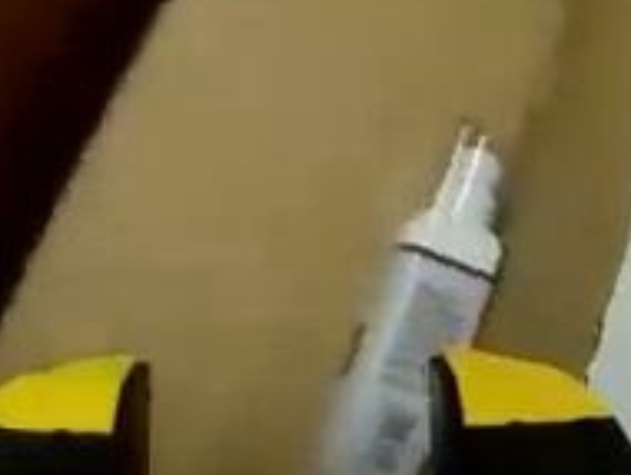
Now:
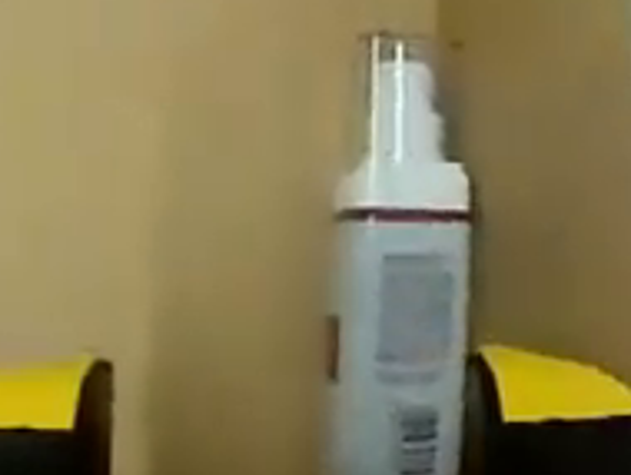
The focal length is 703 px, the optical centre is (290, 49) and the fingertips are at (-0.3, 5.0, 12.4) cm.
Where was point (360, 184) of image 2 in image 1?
[419, 227]
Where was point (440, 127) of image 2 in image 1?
[492, 209]
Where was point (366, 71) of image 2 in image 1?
[452, 147]
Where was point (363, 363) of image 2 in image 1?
[374, 364]
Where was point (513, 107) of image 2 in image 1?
[551, 201]
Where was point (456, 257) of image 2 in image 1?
[473, 306]
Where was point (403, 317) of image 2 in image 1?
[417, 335]
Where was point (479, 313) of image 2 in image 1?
[476, 346]
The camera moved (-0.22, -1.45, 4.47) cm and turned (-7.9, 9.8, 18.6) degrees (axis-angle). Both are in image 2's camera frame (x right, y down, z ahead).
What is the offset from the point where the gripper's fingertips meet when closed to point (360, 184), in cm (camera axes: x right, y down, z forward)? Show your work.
Same point in image 1: (419, 227)
Lens distortion: small
With the camera's turn undone = (419, 227) rotated by (7.9, -9.8, -18.6) degrees = (330, 96)
Shift in y = 96 − 184 = -88 px
Pixels from centre = 96 − 49 = 47 px
Depth = (focal length × move down − pixels from centre × move ahead) / shift = (703 × (-1.45) − 47 × 4.47) / (-88) = (-1019.35 − 210.09) / (-88) = -1229.44 / (-88) = 14.0 cm
Right of the camera = (x − centre x) × depth / focal length = (360 − 290) × 14.0 / 703 = 1.4 cm
Down from the camera = (y − centre y) × depth / focal length = (184 − 49) × 14.0 / 703 = 2.7 cm
Offset = (right, down, depth) − fingertips = (1.4, 2.7, 14.0) − (-0.3, 5.0, 12.4) = (1.7, -2.3, 1.6) cm
If I closed now, would that point be between the fingertips? no
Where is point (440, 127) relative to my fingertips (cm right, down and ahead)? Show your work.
Same point in image 1: (492, 209)
Lens distortion: small
With the camera's turn undone = (492, 209) rotated by (7.9, -9.8, -18.6) degrees = (389, 57)
Shift in y = 57 − 127 = -70 px
Pixels from centre = 57 − 49 = 8 px
Depth = (focal length × move down − pixels from centre × move ahead) / shift = (703 × (-1.45) − 8 × 4.47) / (-70) = (-1019.35 − 35.76) / (-70) = -1055.11 / (-70) = 15.1 cm
Right of the camera = (x − centre x) × depth / focal length = (440 − 290) × 15.1 / 703 = 3.2 cm
Down from the camera = (y − centre y) × depth / focal length = (127 − 49) × 15.1 / 703 = 1.7 cm
Offset = (right, down, depth) − fingertips = (3.2, 1.7, 15.1) − (-0.3, 5.0, 12.4) = (3.5, -3.3, 2.7) cm
If I closed now, would that point be between the fingertips? no
